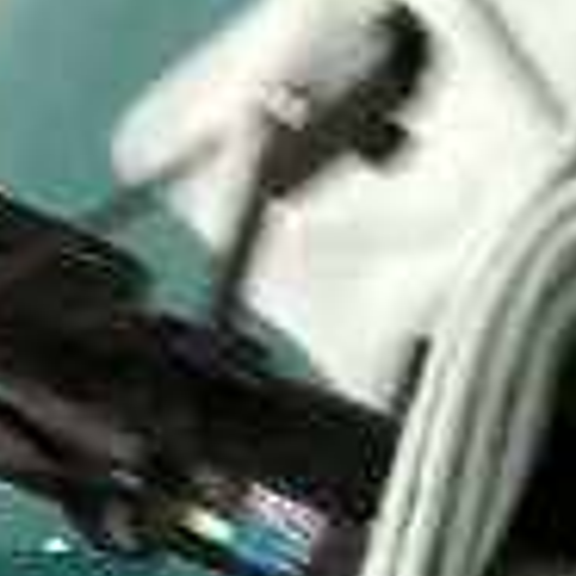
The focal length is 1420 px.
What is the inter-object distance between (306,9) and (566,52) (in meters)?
0.141

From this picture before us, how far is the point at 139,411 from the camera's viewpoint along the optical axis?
0.357 m

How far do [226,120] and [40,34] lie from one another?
19.3cm

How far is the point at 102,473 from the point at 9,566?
1.067 feet

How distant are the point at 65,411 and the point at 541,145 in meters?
0.204

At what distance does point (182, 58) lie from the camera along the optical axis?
65.9 centimetres

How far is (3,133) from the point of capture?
76.7 centimetres

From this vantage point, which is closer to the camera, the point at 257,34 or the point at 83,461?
the point at 83,461

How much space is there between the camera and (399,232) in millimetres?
522

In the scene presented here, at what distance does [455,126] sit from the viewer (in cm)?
51.3

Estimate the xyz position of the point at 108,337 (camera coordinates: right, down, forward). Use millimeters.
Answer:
(-46, 13, 364)

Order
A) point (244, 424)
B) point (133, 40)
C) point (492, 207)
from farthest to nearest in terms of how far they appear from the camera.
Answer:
point (133, 40) → point (492, 207) → point (244, 424)

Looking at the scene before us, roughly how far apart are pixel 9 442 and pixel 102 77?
1.216 ft

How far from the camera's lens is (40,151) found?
0.733m

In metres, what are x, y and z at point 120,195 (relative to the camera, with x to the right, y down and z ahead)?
(-0.078, -0.043, 0.669)

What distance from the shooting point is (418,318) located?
0.505 m

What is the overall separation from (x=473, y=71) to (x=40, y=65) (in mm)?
314

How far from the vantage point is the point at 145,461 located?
35.8cm

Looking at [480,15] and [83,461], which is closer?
[83,461]

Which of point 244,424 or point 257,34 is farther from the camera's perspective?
point 257,34

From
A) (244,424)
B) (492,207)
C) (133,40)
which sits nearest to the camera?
(244,424)

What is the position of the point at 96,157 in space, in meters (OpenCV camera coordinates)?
(-0.093, -0.063, 0.693)

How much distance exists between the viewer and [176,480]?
1.179 feet
